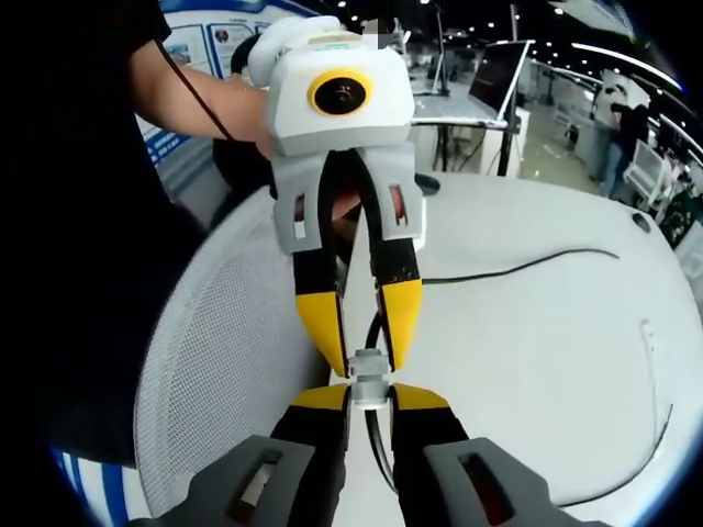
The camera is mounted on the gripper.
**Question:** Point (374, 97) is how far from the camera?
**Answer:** From the lens, point (374, 97) is about 8.4 centimetres away.

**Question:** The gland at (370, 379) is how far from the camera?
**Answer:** From the lens, the gland at (370, 379) is about 10.7 centimetres away.

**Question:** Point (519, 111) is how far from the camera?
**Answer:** From the lens, point (519, 111) is about 114.7 centimetres away.

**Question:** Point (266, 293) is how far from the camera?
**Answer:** From the lens, point (266, 293) is about 28.1 centimetres away.

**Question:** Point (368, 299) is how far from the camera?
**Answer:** From the lens, point (368, 299) is about 32.5 centimetres away.

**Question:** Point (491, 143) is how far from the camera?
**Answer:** From the lens, point (491, 143) is about 147.8 centimetres away.

